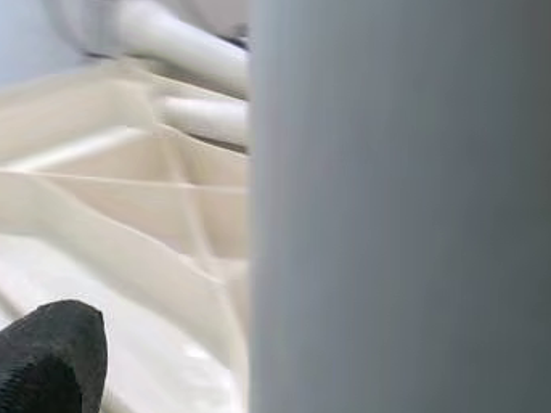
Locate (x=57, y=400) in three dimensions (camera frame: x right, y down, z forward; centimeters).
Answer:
(-2.6, 2.3, 7.3)

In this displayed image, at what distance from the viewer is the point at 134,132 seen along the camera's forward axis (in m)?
0.369

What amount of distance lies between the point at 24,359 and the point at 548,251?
5.8cm

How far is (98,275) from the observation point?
0.873 ft

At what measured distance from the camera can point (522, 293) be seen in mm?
53

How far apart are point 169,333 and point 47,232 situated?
9.7cm

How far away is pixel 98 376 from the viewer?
0.084 metres

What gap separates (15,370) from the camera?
0.236 feet

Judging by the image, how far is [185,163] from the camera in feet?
1.130

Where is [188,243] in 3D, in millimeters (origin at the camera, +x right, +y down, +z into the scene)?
(-38, 16, 274)

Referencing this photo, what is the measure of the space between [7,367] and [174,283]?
0.561 feet

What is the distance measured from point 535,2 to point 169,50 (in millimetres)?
397

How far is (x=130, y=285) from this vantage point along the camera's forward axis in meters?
0.256

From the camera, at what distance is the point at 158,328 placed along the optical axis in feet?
0.770

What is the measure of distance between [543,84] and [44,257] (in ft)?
0.822

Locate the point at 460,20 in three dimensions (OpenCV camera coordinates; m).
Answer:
(0.021, -0.021, 0.076)

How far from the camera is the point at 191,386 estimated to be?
0.671 feet
